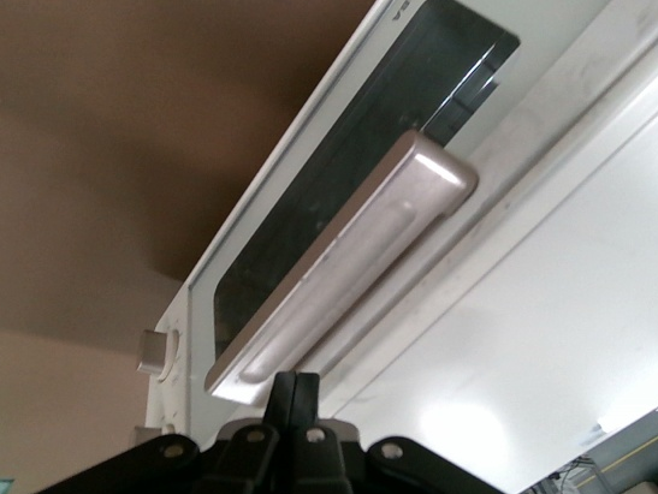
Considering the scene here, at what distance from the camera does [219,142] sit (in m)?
0.322

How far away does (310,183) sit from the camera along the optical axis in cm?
25.2

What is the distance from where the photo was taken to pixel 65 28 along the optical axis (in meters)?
0.255

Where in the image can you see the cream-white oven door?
(339,201)

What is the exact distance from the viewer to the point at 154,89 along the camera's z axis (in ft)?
0.944

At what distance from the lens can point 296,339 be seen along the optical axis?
0.176 meters

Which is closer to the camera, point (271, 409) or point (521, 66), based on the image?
point (271, 409)

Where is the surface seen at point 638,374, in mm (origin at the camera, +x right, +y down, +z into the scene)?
(150, 62, 223)

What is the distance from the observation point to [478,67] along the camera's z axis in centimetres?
17.0

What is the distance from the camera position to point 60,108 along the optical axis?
282mm

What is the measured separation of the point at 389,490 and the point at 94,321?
0.376m

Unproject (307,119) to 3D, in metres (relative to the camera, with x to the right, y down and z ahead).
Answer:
(-0.013, -0.080, 0.288)

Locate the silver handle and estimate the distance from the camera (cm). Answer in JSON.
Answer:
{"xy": [339, 266], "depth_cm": 15.6}

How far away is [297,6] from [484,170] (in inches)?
7.46

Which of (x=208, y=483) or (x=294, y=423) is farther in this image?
(x=294, y=423)

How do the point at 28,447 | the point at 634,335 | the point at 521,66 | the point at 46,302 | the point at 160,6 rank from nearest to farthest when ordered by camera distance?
the point at 521,66 → the point at 634,335 → the point at 160,6 → the point at 46,302 → the point at 28,447

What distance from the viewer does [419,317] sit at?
15.7cm

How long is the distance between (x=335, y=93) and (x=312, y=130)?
0.026 metres

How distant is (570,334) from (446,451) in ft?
0.294
